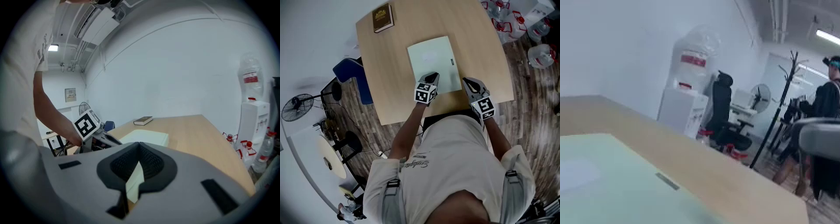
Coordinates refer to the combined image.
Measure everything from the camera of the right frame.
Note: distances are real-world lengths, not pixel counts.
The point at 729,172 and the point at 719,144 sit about 5.6 ft from each other.
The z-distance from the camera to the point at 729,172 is 1.3 ft.
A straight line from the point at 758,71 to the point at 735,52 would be 7.5 ft long.
